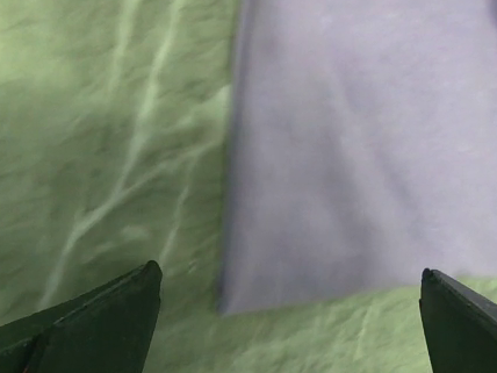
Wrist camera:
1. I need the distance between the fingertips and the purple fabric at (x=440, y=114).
11.8 cm
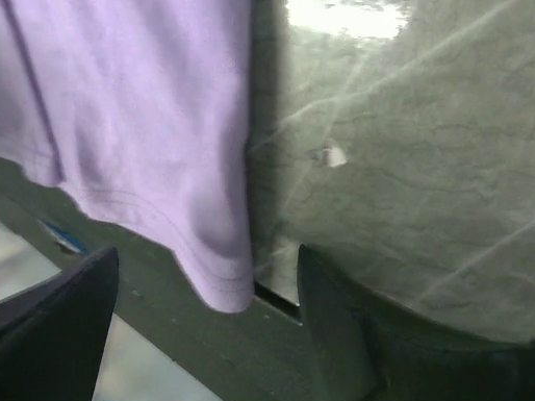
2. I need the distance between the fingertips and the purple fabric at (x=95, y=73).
8.0 cm
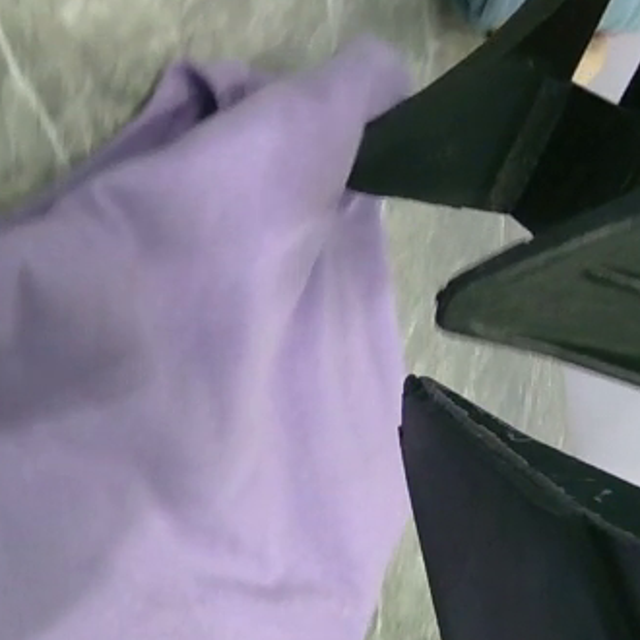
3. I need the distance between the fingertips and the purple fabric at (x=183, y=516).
8.0 cm
